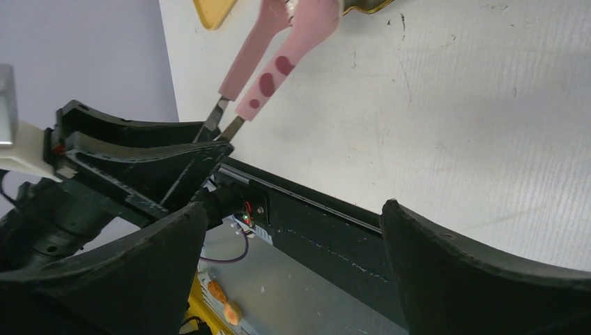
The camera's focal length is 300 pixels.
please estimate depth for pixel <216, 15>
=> 546 mm
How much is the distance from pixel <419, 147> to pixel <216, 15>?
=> 435 mm
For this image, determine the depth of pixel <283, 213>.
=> 569 mm
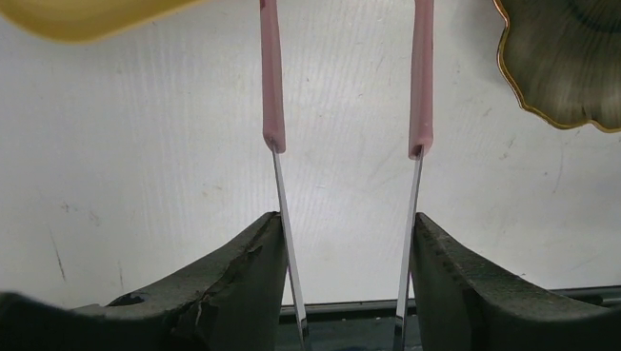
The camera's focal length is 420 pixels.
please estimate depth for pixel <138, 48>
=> 242 mm
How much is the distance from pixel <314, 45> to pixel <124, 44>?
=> 107 mm
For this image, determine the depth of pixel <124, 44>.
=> 239 mm
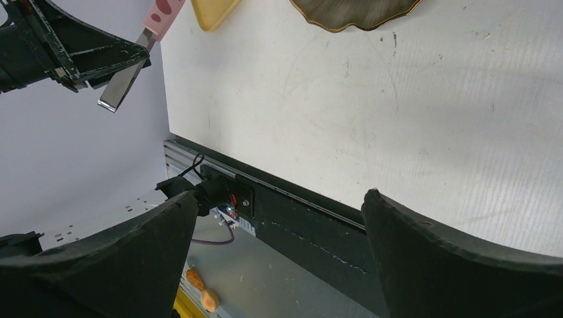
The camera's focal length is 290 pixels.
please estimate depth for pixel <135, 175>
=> 837 mm
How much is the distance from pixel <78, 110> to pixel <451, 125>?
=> 781 mm
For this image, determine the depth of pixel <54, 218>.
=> 726 mm
